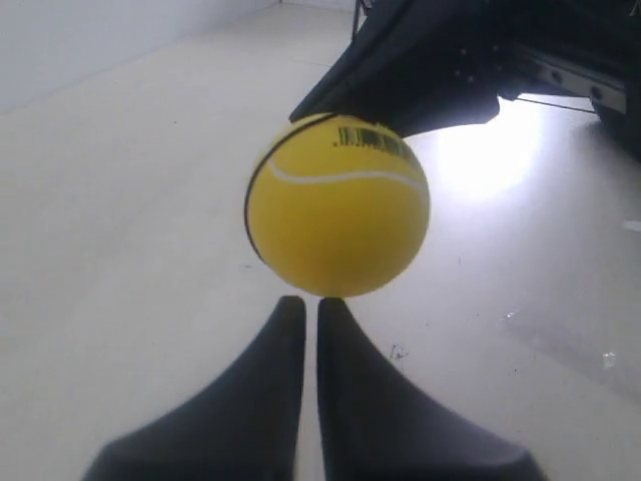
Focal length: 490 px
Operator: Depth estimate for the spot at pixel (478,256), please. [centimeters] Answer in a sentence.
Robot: Looking through the camera, the spot at pixel (478,256) is about 39.1cm away.
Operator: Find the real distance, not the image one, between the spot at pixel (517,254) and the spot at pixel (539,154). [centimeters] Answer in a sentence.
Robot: Taking depth into account, the spot at pixel (517,254) and the spot at pixel (539,154) are 20.1cm apart.
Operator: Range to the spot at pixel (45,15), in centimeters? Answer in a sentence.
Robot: The spot at pixel (45,15) appears at a camera distance of 56.7cm.
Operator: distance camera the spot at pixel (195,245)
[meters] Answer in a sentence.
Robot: The estimated depth of the spot at pixel (195,245) from the camera is 0.384m.
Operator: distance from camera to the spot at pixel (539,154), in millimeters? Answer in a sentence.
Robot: Relative to the camera, the spot at pixel (539,154) sits at a depth of 549mm.
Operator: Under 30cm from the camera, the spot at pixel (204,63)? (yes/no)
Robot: No.
